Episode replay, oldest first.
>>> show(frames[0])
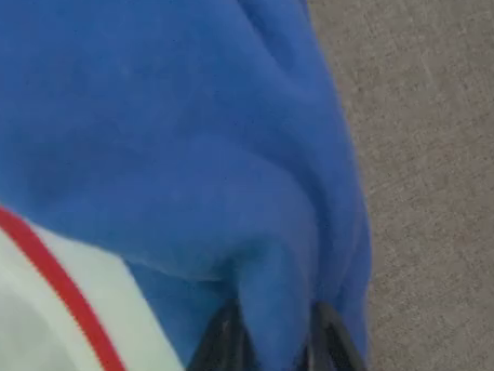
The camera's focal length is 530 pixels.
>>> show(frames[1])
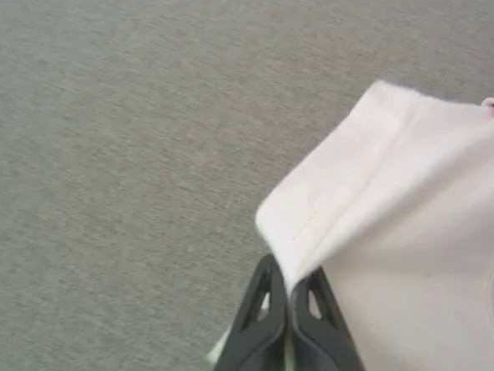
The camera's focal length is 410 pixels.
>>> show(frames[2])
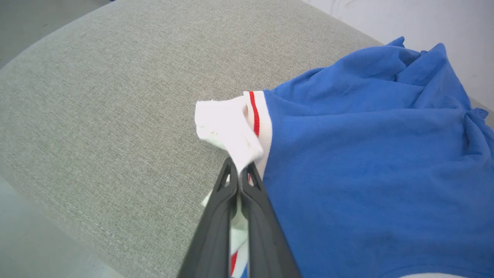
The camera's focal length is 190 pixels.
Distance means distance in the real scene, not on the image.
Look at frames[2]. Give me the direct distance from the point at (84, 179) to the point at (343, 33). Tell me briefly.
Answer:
My estimate is 40.1 centimeters.
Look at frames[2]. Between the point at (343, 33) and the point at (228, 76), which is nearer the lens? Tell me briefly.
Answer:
Looks like the point at (228, 76).
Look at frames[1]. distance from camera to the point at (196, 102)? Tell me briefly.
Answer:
Around 22.7 centimeters.
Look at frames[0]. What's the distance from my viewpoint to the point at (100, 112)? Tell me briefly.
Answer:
It's 11.4 centimeters away.
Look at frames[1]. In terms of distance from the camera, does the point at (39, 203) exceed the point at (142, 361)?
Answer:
yes
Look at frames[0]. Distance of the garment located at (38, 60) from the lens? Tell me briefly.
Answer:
About 11.4 centimeters from the camera.
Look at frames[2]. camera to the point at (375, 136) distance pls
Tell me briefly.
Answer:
About 17.9 centimeters.
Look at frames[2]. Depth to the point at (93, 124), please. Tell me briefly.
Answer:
Looks like 17.5 centimeters.
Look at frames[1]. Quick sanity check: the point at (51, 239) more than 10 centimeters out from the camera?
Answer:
yes
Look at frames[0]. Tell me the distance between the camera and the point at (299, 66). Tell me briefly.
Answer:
Approximately 12.2 centimeters.
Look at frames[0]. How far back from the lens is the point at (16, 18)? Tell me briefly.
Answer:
Depth: 11.5 centimeters.
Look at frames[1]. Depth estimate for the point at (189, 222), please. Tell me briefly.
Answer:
It's roughly 19.4 centimeters from the lens.
